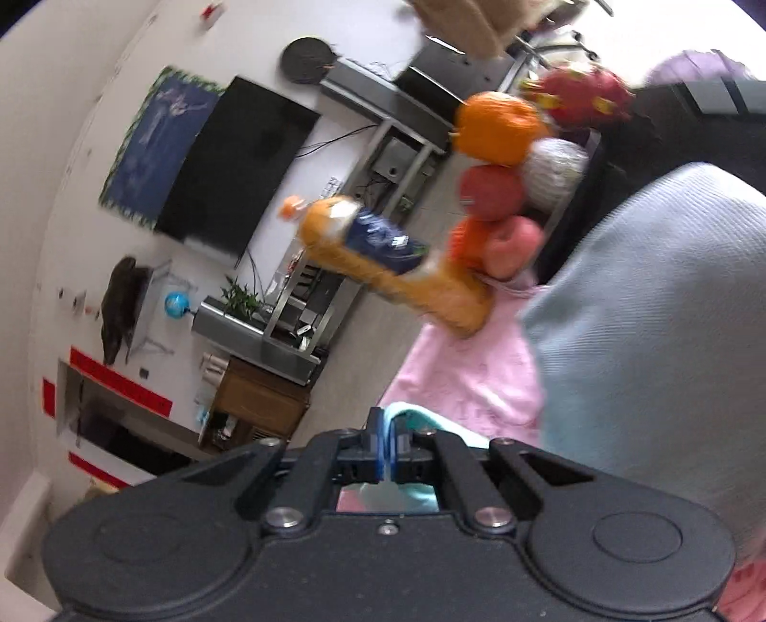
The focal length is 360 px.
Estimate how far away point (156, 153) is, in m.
1.890
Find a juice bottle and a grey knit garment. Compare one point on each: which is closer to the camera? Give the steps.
Juice bottle: pixel (349, 240), depth ≈ 39.7 cm
Grey knit garment: pixel (647, 333), depth ≈ 15.1 cm
Compare the depths: 15.1 < 39.7
Closer: grey knit garment
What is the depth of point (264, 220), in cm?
226.3
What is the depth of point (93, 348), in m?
2.221
